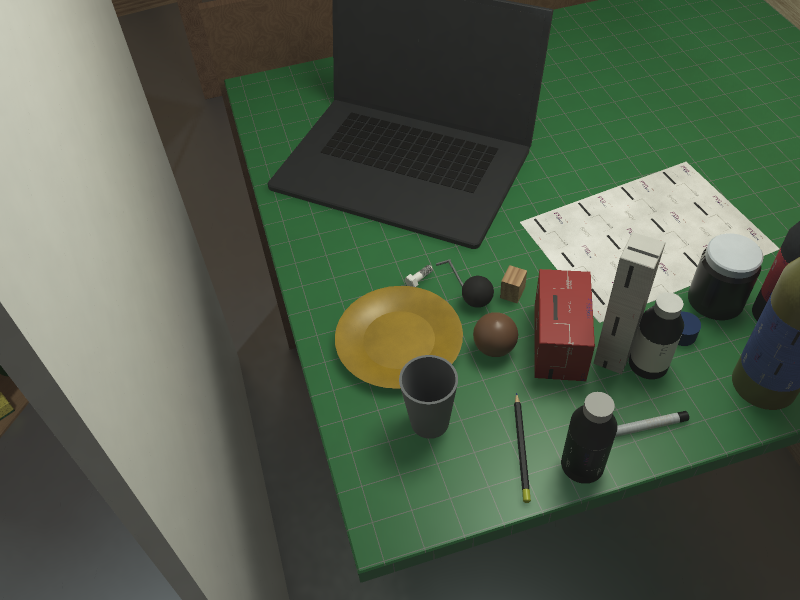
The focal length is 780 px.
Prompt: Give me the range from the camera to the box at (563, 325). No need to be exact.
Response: 93 centimeters

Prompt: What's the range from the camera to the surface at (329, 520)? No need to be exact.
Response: 175 centimeters

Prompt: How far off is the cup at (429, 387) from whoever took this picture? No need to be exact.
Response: 93 centimeters

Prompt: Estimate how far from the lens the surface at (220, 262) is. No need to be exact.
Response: 227 centimeters

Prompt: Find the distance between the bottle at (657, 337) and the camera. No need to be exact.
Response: 90 centimeters

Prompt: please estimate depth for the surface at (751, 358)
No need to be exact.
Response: 90 centimeters

